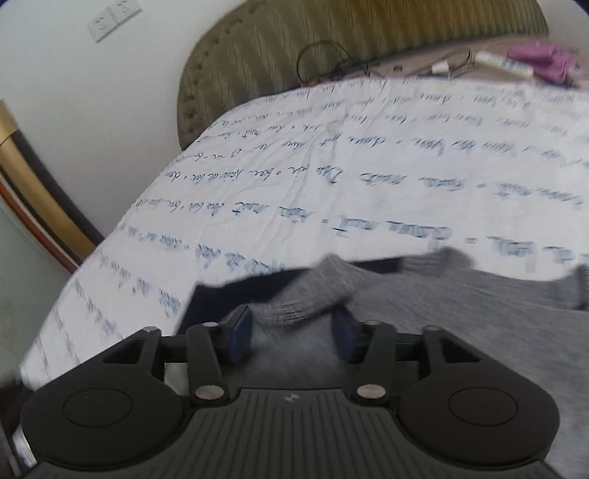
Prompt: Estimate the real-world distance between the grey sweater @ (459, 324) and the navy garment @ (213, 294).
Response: 15.9 cm

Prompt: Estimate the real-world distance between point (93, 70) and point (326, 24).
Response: 71.9 cm

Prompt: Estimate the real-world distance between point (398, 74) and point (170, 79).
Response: 65.0 cm

